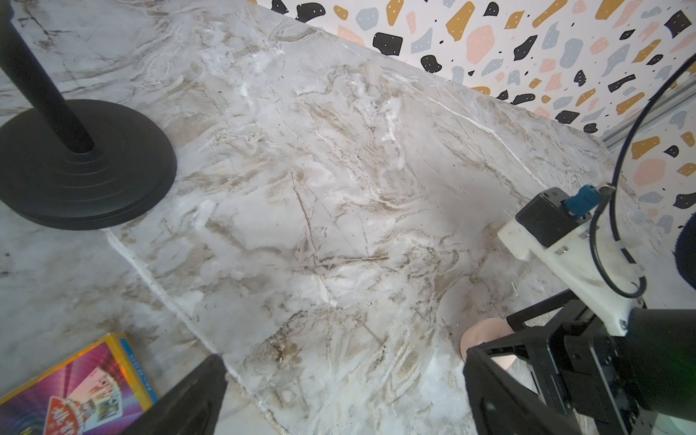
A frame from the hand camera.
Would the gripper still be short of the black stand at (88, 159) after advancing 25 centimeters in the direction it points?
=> no
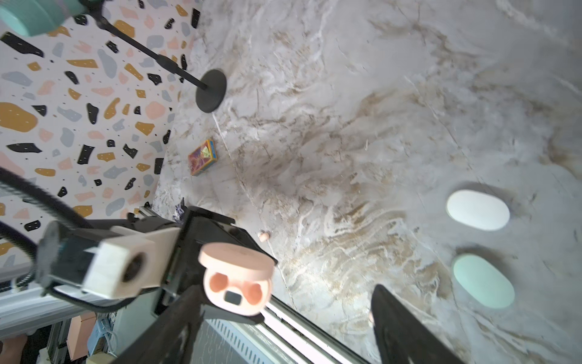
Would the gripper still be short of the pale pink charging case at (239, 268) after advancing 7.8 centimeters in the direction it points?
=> no
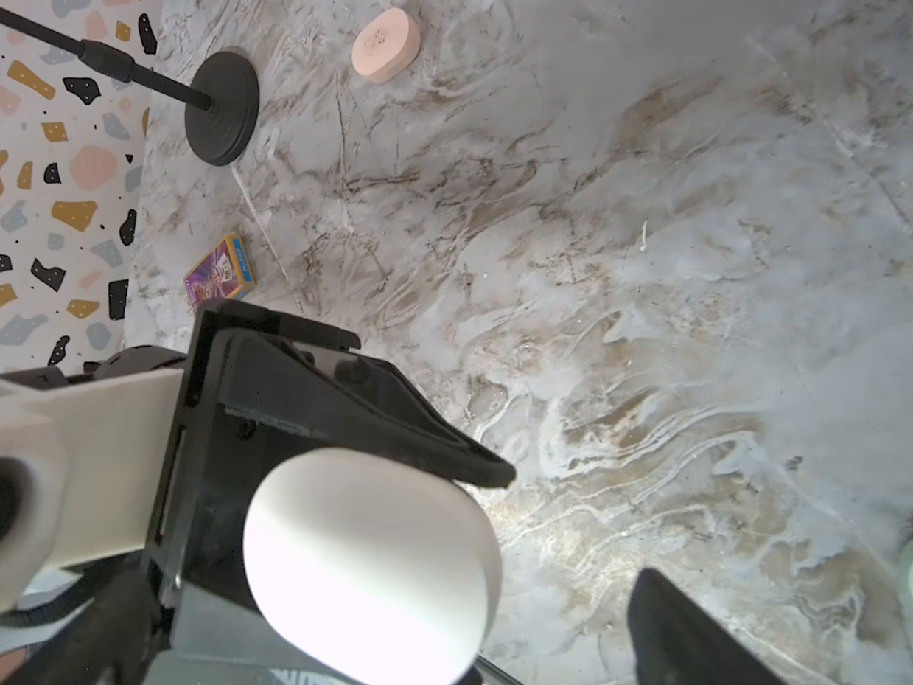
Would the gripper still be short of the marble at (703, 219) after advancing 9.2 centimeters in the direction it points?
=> yes
